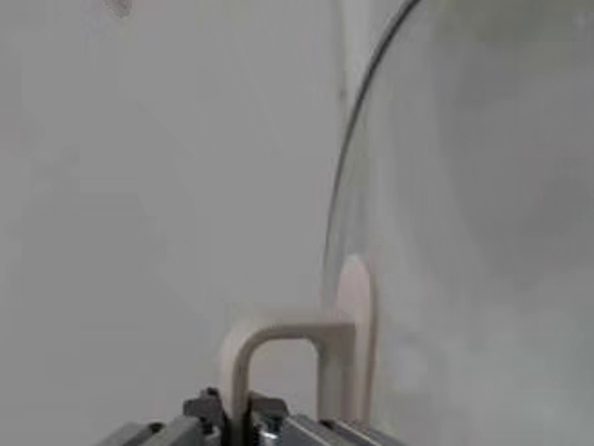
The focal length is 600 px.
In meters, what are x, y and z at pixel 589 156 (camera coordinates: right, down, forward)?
(0.114, -0.025, 0.258)

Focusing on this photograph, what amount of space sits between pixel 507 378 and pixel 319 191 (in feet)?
1.10

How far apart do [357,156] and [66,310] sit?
34.0cm

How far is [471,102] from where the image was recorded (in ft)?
1.16

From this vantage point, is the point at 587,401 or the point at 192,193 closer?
the point at 587,401

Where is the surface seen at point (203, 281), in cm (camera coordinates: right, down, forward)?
(-10.0, 6.2, 62.5)

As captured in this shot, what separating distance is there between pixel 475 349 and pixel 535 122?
14.5cm

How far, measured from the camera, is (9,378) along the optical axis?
60.0 centimetres

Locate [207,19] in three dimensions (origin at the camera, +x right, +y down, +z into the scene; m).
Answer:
(-0.092, -0.204, 0.606)

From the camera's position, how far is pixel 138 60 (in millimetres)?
599

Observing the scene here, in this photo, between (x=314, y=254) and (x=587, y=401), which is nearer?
(x=587, y=401)

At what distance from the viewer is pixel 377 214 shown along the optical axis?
55.1 centimetres

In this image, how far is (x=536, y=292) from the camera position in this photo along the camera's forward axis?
303 mm

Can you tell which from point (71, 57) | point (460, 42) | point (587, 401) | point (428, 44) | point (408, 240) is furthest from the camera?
point (71, 57)

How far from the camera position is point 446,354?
0.42 m

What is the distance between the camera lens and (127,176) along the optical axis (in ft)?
1.99

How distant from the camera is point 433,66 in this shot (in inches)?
15.90

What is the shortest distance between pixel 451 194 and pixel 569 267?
0.12 m

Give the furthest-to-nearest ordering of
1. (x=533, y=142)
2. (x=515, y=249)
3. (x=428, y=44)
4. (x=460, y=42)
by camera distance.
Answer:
(x=428, y=44) → (x=460, y=42) → (x=515, y=249) → (x=533, y=142)

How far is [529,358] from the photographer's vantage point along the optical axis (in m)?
0.31

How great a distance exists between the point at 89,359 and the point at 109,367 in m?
0.02

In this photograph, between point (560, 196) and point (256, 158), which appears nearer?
point (560, 196)

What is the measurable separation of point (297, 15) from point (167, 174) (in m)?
0.21
